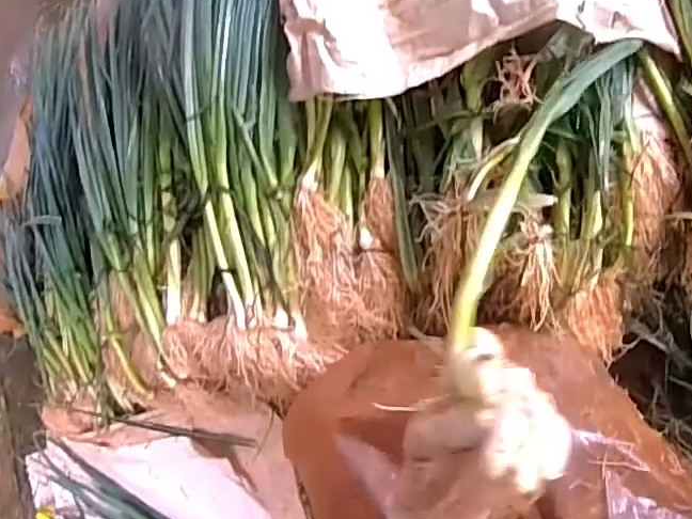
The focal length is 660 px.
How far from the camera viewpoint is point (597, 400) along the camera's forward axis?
0.500 metres

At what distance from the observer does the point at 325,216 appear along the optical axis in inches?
25.72

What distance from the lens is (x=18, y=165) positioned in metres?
1.513

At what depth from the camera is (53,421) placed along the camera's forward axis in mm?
1049

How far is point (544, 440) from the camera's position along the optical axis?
0.316 metres

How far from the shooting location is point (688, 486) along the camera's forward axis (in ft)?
1.533

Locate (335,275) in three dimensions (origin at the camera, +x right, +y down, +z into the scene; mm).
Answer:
(-10, 15, 651)

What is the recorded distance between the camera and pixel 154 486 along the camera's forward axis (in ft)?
3.385

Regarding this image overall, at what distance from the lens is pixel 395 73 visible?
594 mm

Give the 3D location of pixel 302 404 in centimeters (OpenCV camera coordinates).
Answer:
(-4.5, 13.4, 61.5)

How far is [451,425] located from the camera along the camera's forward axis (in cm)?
33.0

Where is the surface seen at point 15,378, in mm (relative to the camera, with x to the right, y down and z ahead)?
(-814, 252, 1408)
